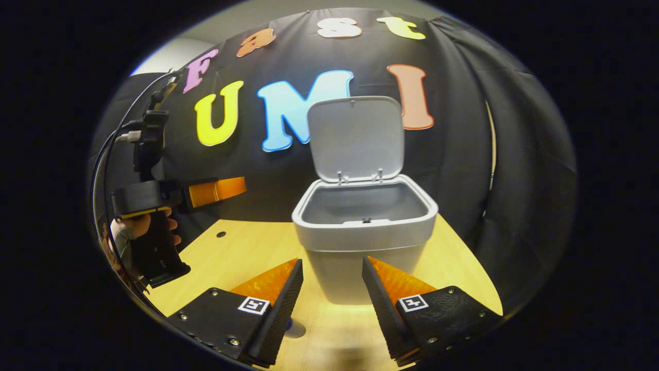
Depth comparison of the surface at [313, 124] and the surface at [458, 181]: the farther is the surface at [458, 181].
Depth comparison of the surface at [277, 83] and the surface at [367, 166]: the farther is the surface at [277, 83].
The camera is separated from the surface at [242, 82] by 0.465 m.
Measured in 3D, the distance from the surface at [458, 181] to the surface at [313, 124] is 0.591 m.
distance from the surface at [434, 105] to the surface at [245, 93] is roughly 0.719 m
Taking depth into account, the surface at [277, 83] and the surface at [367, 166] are 0.491 m apart.
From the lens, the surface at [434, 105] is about 0.434 m away.
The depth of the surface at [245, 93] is 0.481 m.
